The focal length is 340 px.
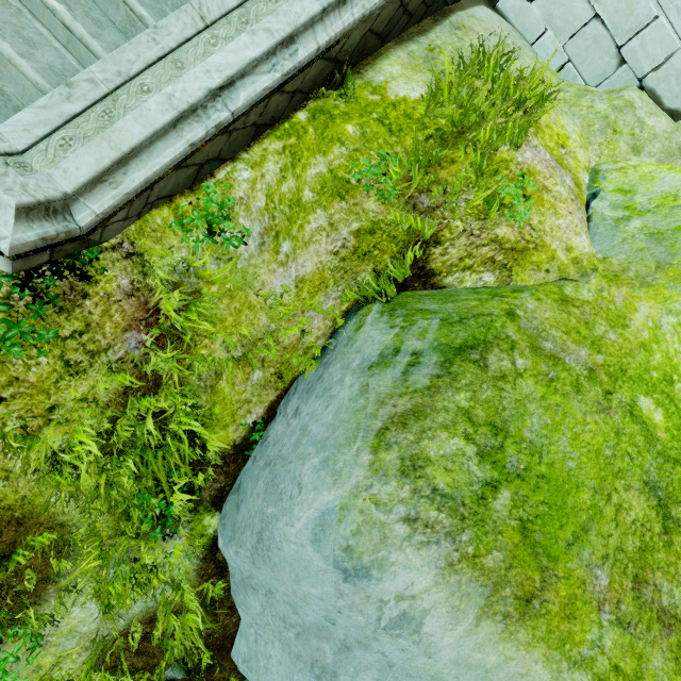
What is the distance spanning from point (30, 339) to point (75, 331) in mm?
245

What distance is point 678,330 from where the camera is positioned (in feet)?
10.8

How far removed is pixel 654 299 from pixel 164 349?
454cm

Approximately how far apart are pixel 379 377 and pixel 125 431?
1977 millimetres

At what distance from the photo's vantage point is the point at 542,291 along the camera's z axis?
2969 mm

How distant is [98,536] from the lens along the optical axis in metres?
2.83

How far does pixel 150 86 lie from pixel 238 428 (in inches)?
107

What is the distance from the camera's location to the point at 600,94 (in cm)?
430

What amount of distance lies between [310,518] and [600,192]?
4.25 metres

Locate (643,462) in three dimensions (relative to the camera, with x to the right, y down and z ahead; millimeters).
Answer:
(2282, 918, 2566)

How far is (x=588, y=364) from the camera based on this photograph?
2752 millimetres

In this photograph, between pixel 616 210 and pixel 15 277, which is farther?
pixel 616 210

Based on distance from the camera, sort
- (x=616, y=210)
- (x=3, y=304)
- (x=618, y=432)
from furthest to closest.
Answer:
(x=616, y=210) > (x=618, y=432) > (x=3, y=304)

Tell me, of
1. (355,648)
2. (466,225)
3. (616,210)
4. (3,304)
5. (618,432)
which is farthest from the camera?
(616,210)

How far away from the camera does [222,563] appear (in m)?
3.41

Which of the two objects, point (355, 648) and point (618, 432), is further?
point (618, 432)

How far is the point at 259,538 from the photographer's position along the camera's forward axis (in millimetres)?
2670

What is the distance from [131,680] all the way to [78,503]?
1.61 meters

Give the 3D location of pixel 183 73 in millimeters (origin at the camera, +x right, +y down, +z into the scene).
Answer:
(-1011, -1717, 2193)

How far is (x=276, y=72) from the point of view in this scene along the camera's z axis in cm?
249

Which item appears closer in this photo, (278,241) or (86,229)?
(86,229)

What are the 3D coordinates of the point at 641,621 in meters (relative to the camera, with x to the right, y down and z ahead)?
(1.86, 1.74, 2.11)

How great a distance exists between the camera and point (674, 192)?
352cm
